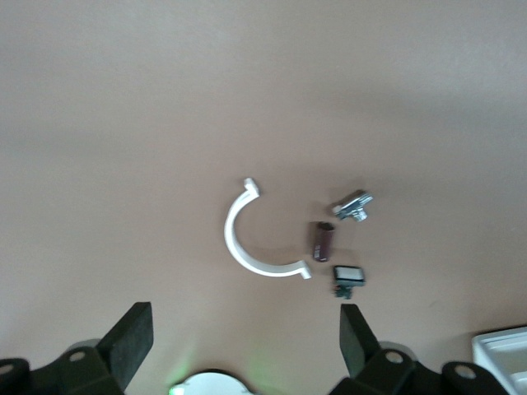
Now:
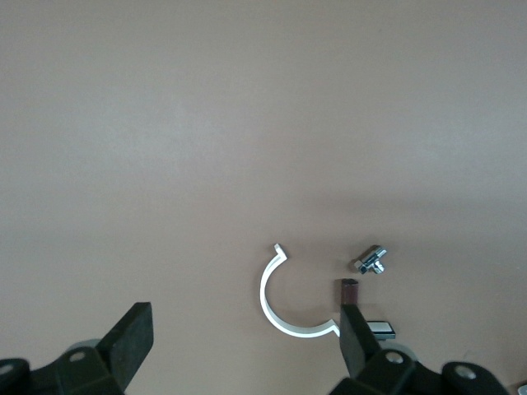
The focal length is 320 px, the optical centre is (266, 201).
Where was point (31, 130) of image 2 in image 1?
out of view
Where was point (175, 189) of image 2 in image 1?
[130, 102]
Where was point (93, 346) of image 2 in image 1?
on the gripper
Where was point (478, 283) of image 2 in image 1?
[465, 240]
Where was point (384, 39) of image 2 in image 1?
out of view
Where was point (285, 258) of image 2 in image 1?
[257, 195]
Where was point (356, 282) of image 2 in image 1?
[333, 228]
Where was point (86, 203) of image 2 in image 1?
[22, 109]
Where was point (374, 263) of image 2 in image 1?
[356, 210]
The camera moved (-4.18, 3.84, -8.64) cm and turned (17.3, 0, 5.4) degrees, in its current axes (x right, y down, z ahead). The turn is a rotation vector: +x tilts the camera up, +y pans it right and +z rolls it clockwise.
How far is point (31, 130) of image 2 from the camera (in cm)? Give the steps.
Match in image 1: out of view, so can't triangulate
Estimated depth ~ 55.7 cm
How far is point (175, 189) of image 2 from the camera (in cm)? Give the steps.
Match in image 1: (130, 102)
Lens distortion: small
Without the rotation = (130, 102) rotated by (-17.3, 0, -5.4) degrees = (131, 214)
Shift in x = 131 - 175 = -44 px
Pixels from centre = 131 - 266 = -135 px
Depth = (focal length * move right - pixels from centre * move ahead) / shift = (320 * (-4.18) - (-135) * (-8.64)) / (-44) = (-1337.6 - 1166.4) / (-44) = -2504 / (-44) = 56.9 cm
